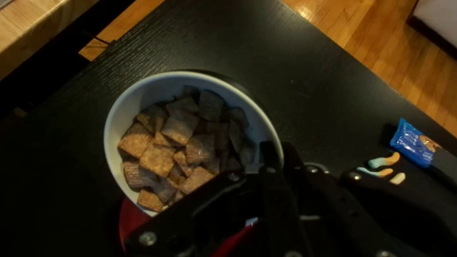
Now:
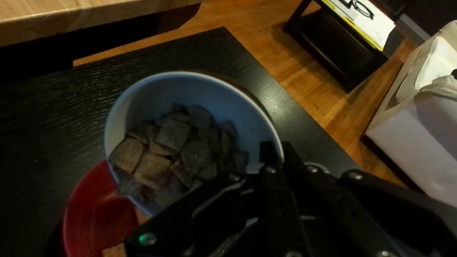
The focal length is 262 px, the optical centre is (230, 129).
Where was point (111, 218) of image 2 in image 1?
hidden
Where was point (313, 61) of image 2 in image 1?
out of view
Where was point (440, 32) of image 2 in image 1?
out of view
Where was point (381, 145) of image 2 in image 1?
[433, 24]
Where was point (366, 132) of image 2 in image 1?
[414, 13]
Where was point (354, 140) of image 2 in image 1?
[400, 25]
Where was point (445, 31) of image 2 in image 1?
out of view
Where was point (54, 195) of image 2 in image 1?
[107, 204]
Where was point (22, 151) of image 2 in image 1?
[68, 172]
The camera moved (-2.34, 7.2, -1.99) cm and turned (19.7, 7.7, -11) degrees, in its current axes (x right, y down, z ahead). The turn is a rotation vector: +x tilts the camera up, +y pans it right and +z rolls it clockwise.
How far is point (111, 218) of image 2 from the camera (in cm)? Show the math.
Same point in image 1: hidden, so can't triangulate
Depth: about 23.7 cm
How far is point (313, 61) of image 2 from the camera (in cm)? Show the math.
Same point in image 1: out of view, so can't triangulate
Depth: about 226.5 cm
